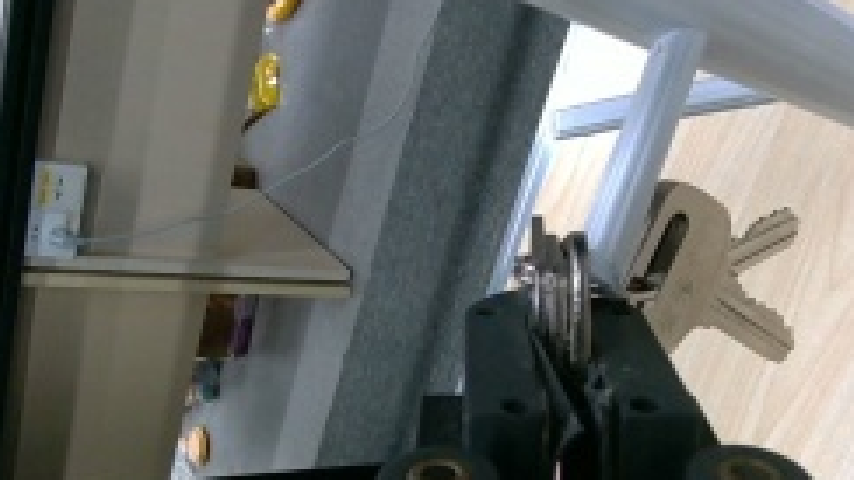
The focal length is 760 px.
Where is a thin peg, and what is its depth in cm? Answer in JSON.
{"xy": [645, 155], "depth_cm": 10.8}
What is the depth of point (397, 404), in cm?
178.9
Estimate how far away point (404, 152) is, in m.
1.788
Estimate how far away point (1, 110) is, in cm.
84.3
